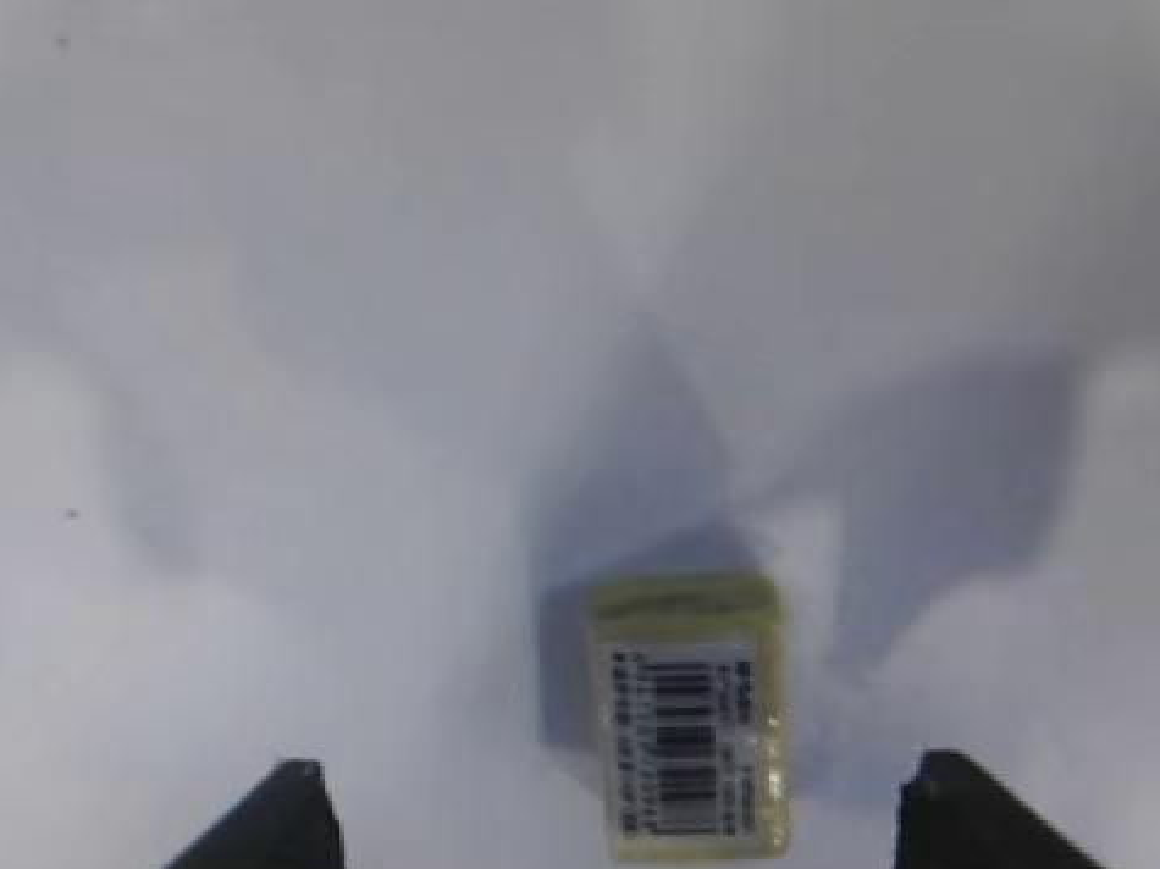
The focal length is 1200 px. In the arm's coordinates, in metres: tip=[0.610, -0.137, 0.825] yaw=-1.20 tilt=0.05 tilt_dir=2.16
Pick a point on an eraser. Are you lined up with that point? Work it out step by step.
Eraser: pixel (687, 713)
Where the gripper would land: (616, 702)
Gap right in the image ≈ 0.008 m
Gap up in the image ≈ -0.001 m
Image right, in the arm's axes = (cos(yaw), sin(yaw)) = (cos(-1.20), sin(-1.20)) = (0.362, -0.932)
Image up, in the arm's axes = (-sin(yaw), cos(yaw)) = (0.932, 0.362)
Move = gap right × image right + gap up × image up = 0.008 × (0.362, -0.932) + (-0.001) × (0.932, 0.362) = (0.002, -0.008) m
Target = tip + move = (0.610, -0.137) + (0.002, -0.008) = (0.612, -0.145) m
Distance to move = √(0.002² + (-0.008)²) = 0.008 m
Lined up (within 0.02 m)? 0.008 < 0.02, so yes
